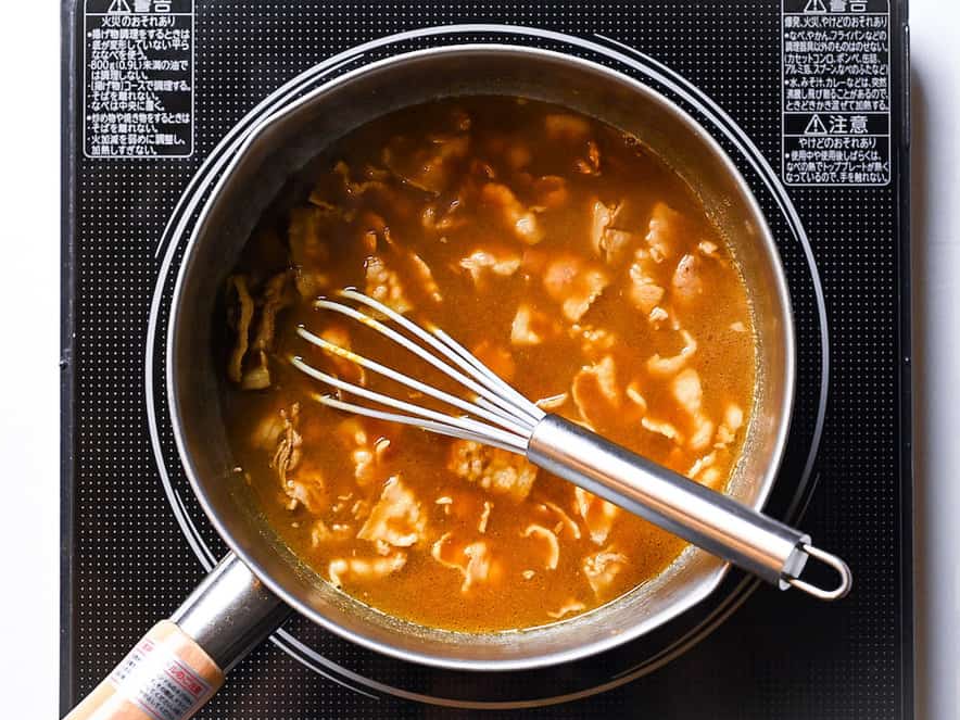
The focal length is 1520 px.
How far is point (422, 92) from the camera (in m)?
0.537
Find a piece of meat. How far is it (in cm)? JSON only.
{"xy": [238, 324], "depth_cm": 53.3}
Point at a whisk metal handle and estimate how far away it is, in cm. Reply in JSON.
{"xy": [680, 506], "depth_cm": 47.8}
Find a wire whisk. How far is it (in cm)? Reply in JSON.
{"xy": [556, 445], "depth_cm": 49.4}
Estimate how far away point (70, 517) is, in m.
0.564
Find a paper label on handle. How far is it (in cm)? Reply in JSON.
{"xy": [160, 683], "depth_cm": 48.9}
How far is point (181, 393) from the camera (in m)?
0.506
